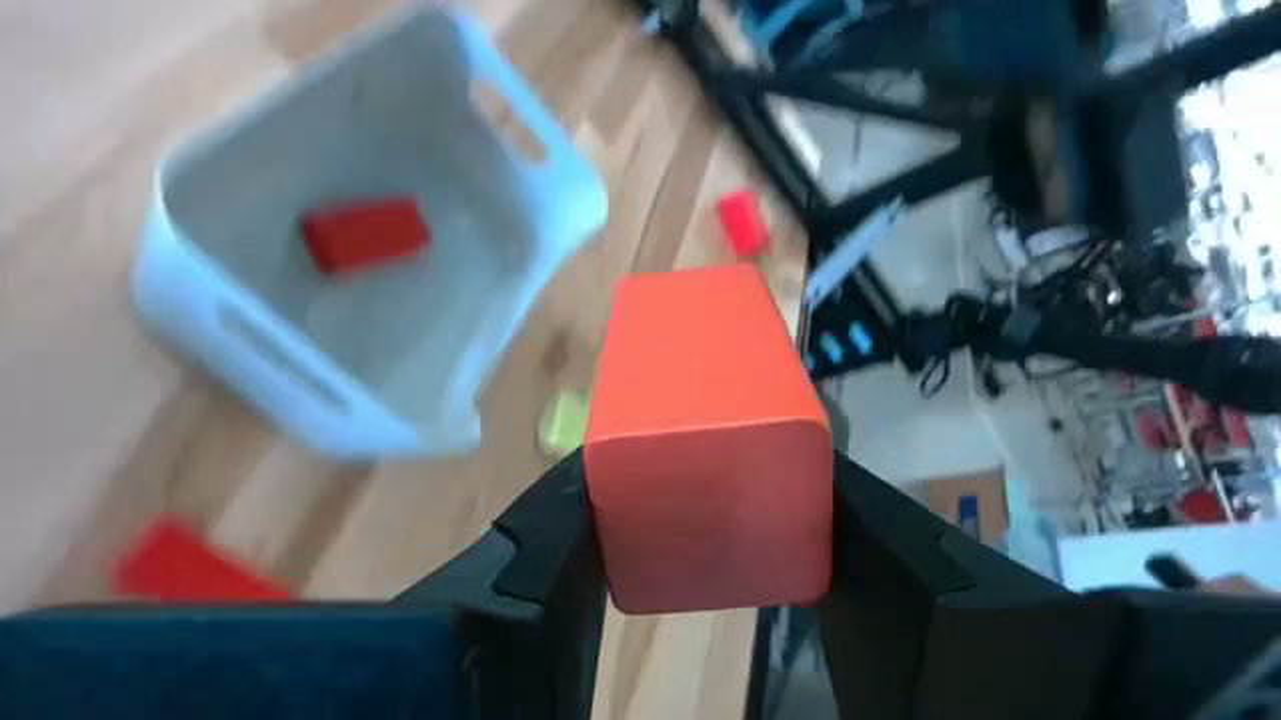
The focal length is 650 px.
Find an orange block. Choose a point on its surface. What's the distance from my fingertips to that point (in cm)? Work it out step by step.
Where the fingertips would meet: pixel (705, 479), depth ≈ 11.0 cm
Orange block: pixel (709, 433), depth ≈ 8.1 cm
Ahead = object depth − fingertip depth = 8.1 − 11.0 = -2.9 cm
Right of the fingertips ≈ -0.2 cm
Down from the fingertips ≈ -1.1 cm
Total distance = √(ahead² + right² + down²) = √((-2.9)² + (-0.2)² + (-1.1)²) = 3.1 cm
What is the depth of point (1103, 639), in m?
0.043
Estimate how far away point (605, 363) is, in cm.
10.3
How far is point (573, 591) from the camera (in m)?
0.071
